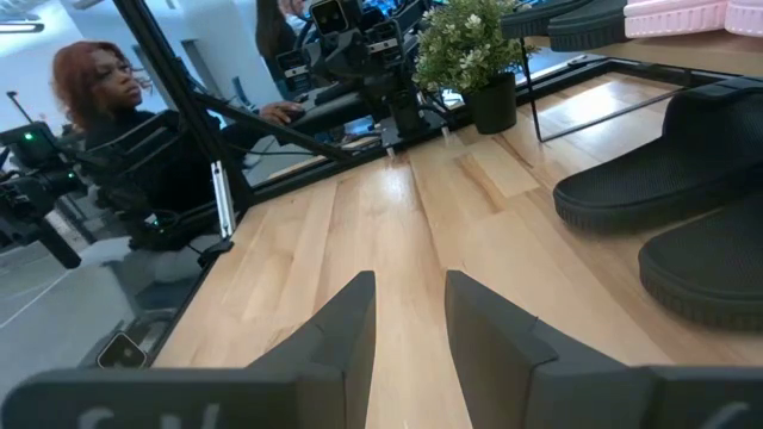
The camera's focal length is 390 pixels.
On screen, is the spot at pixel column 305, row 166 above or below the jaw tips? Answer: above
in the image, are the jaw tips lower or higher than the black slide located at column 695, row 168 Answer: lower
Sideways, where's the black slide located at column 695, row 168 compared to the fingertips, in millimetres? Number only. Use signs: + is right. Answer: 249
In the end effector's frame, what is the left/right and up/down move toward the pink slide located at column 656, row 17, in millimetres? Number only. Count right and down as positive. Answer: (157, -88)
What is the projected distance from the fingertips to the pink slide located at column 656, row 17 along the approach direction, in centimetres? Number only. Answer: 16.7
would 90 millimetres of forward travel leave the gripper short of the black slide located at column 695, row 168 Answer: yes
